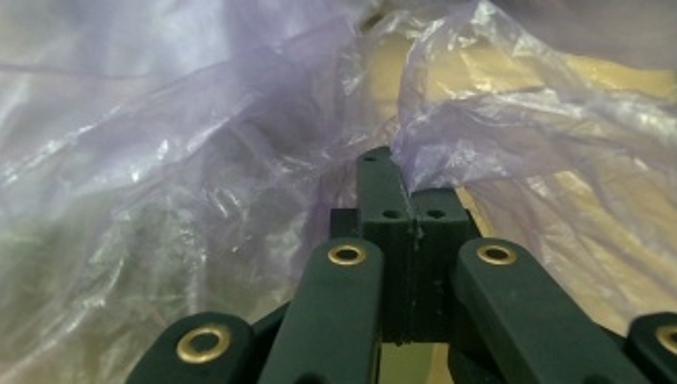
> What's the camera depth reading for the spot at column 475, row 288?
A: 7.2 cm
B: 4.3 cm
A
> How far does the camera sit from the spot at column 405, row 259?
A: 15.7 cm
B: 8.7 cm
B
> What's the distance to the spot at column 370, row 300 from the camera position?
A: 3.8 cm
B: 20.6 cm
C: 6.7 cm
D: 11.7 cm
C
> Find the real distance, not the image one, between the spot at column 481, row 310 and the spot at column 473, row 321. (Unit: centimetres)
0.9 cm
> How far off is the spot at column 477, row 370 from the spot at column 370, row 300?
A: 5.4 cm
B: 2.6 cm
B
